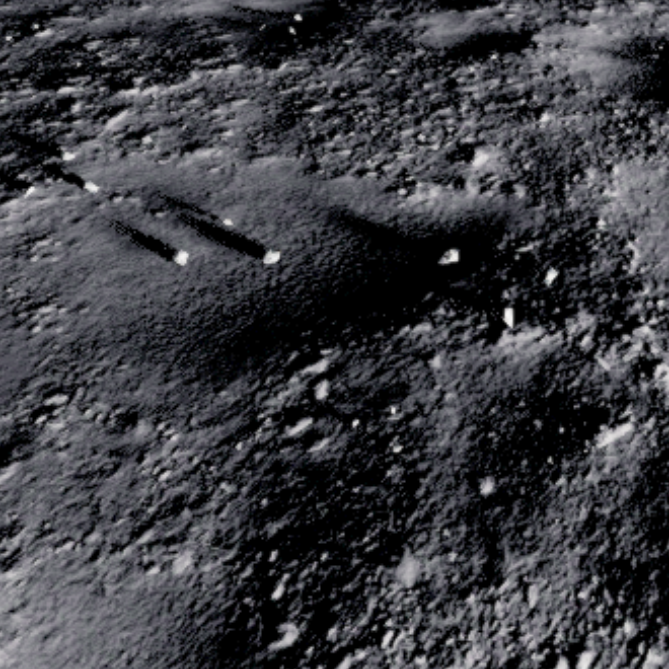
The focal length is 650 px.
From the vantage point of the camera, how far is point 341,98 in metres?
3.20

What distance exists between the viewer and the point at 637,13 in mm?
4251

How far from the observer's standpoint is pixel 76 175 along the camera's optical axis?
2685 millimetres

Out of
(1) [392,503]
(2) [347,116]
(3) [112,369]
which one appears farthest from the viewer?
(2) [347,116]

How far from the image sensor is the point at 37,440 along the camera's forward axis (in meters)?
1.70

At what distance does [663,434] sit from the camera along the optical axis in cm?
161

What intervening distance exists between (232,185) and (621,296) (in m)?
1.51

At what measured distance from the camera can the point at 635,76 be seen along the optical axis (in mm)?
3409

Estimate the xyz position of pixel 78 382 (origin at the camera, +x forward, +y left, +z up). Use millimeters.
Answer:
(1841, 665, -126)

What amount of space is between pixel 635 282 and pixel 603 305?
0.19 m

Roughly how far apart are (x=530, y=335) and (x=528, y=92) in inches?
73.7

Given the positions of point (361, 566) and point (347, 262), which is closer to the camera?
point (361, 566)

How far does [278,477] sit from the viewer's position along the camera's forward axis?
158 centimetres

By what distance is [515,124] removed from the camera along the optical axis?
9.72ft

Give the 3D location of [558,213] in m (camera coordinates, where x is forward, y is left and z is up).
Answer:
(2.40, -0.87, 0.47)

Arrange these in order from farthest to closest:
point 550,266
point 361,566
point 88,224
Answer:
point 88,224 > point 550,266 > point 361,566

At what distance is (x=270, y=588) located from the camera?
1382 mm

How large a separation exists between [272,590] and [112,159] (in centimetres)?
202

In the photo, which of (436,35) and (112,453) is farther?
(436,35)

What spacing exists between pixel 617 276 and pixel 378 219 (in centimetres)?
88

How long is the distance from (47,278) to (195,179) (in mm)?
716

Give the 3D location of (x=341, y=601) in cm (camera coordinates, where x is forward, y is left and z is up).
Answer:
(135, -2, -55)

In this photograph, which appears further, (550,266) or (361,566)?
(550,266)
